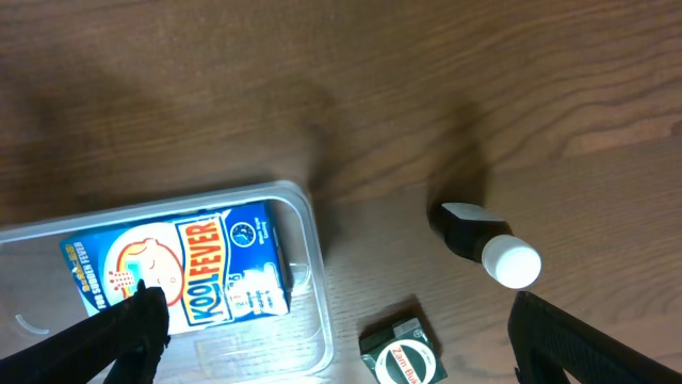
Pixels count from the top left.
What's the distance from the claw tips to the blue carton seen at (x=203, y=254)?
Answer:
About 230 millimetres
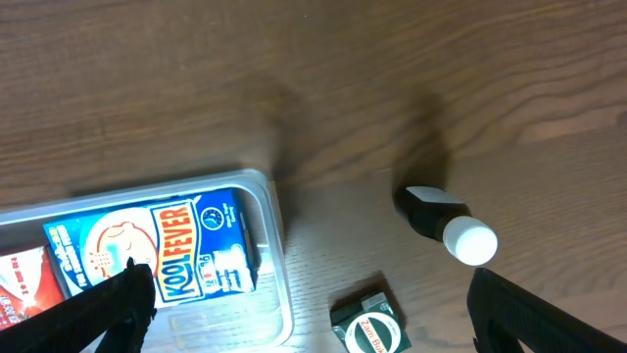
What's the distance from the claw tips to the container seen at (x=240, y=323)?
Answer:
About 287 millimetres
